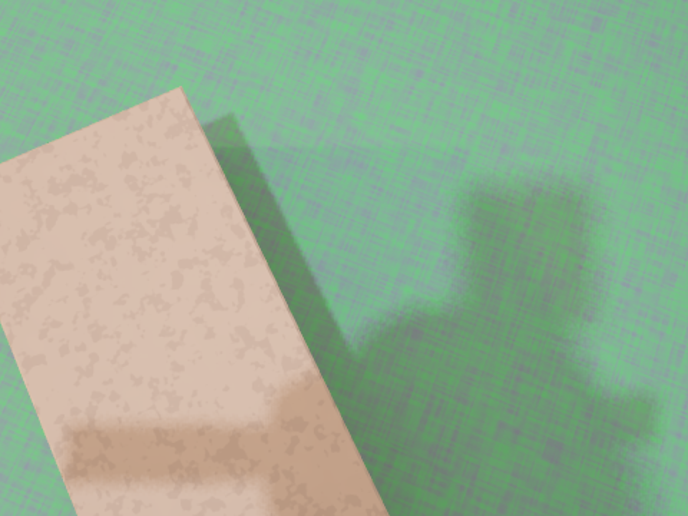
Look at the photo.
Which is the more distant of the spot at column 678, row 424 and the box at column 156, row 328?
The spot at column 678, row 424 is deeper.
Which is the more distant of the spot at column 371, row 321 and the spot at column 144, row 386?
The spot at column 371, row 321 is deeper.
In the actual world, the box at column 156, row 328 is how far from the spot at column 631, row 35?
I'd say 0.216 metres.
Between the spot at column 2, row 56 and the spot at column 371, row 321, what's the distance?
I'd say 0.172 metres.
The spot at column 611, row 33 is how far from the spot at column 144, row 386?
Just about 0.222 metres.
